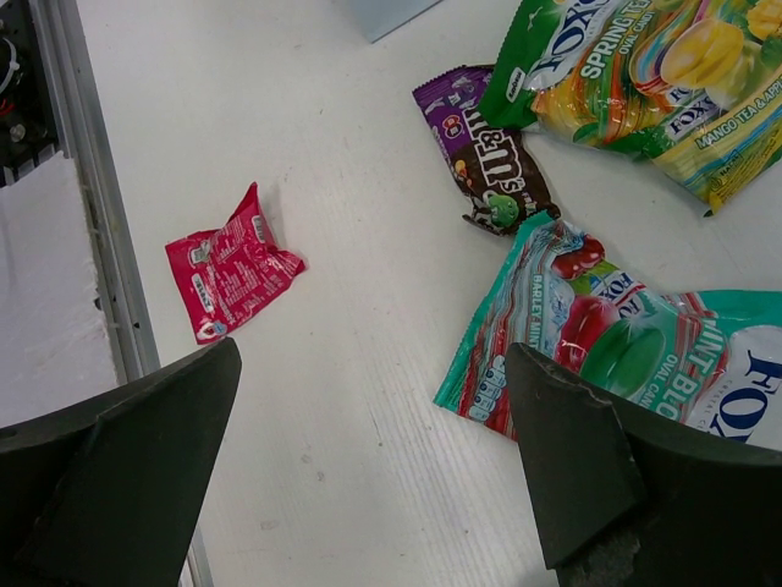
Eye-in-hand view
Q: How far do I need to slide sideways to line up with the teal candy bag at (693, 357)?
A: 148 millimeters to the right
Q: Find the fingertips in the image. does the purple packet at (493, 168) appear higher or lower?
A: higher
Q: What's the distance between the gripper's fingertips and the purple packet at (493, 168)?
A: 185 millimeters
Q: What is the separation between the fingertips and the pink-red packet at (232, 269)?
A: 235 millimeters
